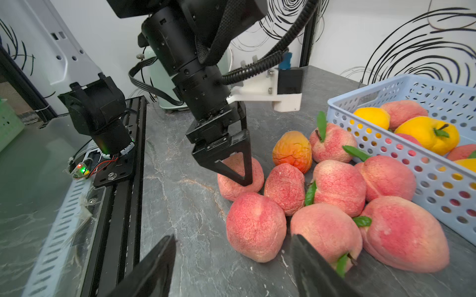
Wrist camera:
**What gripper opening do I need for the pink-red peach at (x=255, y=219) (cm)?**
Roughly 6.7 cm.

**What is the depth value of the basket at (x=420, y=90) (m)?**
I'd say 0.372 m.

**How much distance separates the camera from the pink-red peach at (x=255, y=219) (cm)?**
I'd say 18.1 cm.

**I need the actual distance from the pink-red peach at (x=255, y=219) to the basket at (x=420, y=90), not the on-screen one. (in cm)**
Just about 48.1 cm.

